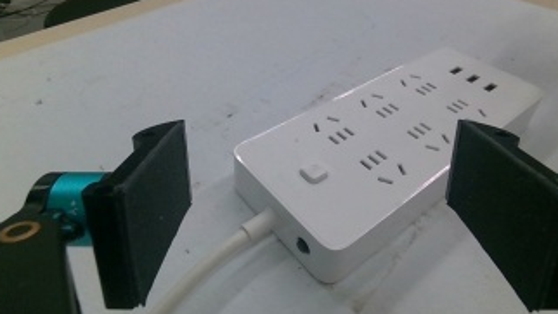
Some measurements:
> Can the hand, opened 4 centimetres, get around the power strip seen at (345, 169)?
No.
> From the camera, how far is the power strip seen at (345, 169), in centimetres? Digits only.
20.1
